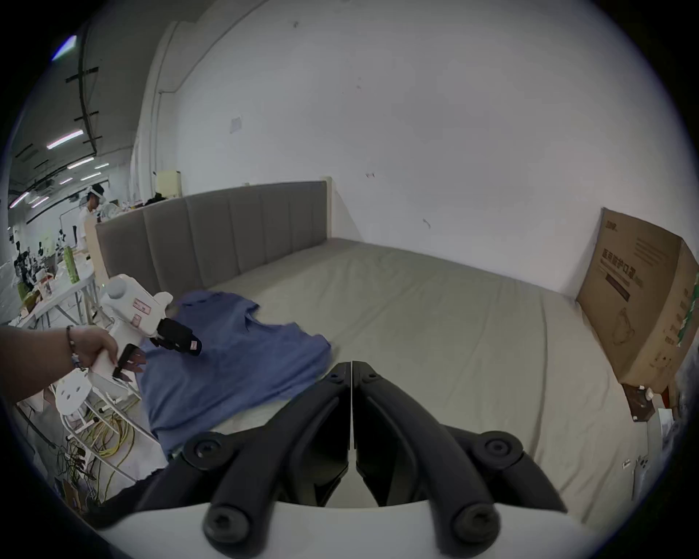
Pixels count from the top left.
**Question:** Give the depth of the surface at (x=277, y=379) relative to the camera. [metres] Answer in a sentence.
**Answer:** I'd say 0.364 m.

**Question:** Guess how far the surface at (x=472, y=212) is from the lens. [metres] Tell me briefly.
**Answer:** 0.838 m from the camera.

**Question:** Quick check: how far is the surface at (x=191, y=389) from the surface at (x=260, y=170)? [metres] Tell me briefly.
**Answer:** Estimated: 1.695 m.

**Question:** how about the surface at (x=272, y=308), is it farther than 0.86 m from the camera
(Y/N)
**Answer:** N.

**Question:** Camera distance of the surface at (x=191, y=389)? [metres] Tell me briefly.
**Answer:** 0.295 m from the camera.

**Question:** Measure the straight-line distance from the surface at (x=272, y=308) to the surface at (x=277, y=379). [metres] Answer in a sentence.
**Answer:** I get 0.261 m.

